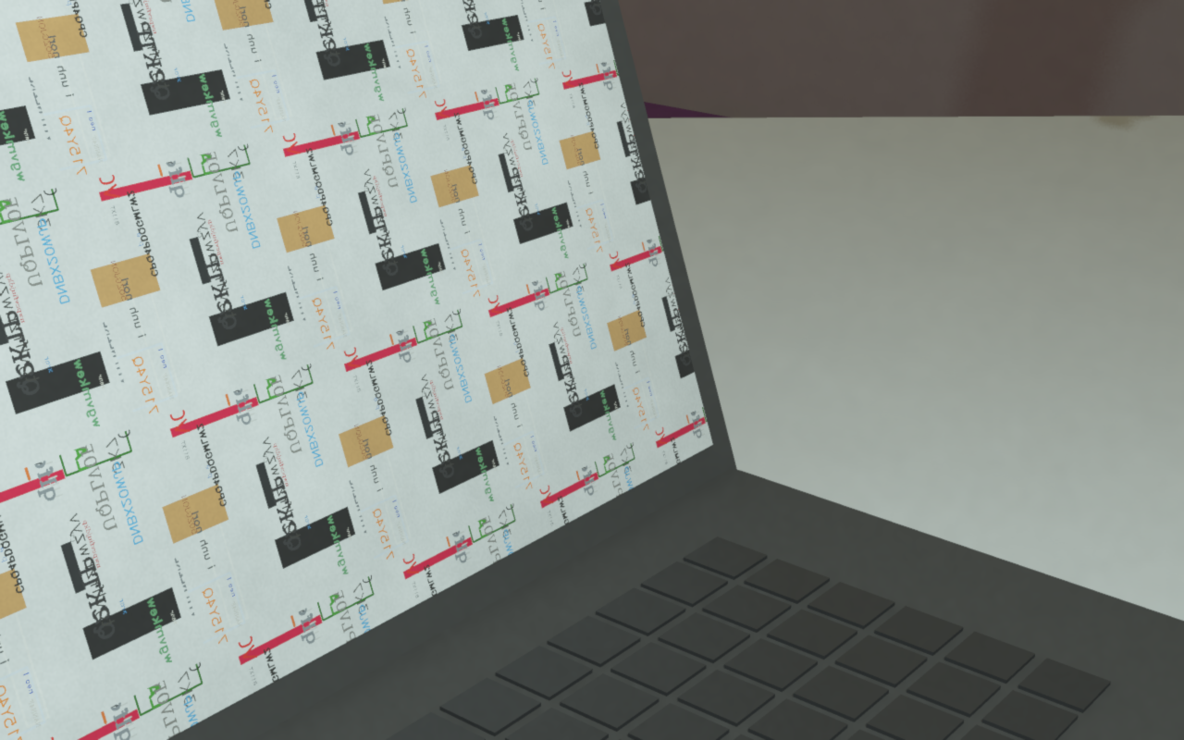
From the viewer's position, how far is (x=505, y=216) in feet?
1.489

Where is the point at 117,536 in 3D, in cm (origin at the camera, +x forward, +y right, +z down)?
(35.7, -9.6, 3.4)

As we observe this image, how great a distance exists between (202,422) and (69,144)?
6.4 cm

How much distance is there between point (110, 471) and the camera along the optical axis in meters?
0.357

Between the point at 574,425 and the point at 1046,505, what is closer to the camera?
the point at 574,425

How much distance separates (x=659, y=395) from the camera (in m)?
0.494

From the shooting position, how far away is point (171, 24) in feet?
1.247

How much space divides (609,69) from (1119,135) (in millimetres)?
571

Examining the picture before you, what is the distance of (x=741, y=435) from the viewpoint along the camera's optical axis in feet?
1.870

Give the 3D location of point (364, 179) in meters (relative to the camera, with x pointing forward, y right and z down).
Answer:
(0.418, -0.054, -0.045)

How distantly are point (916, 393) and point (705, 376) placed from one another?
126 mm

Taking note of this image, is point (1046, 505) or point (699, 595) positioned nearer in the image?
point (699, 595)

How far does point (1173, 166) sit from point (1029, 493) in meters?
0.446

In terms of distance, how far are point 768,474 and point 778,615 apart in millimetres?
111

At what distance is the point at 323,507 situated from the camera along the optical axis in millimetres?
398

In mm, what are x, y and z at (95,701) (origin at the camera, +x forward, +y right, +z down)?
(349, -99, 66)

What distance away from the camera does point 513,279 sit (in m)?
0.454

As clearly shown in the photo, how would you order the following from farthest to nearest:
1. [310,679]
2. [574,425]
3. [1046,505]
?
[1046,505] > [574,425] > [310,679]

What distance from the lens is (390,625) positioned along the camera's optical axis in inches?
16.15

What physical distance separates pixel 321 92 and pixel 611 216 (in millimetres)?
105

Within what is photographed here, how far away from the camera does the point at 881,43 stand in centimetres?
352.6

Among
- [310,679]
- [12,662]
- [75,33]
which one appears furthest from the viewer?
[310,679]

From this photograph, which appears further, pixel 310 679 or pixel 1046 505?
pixel 1046 505
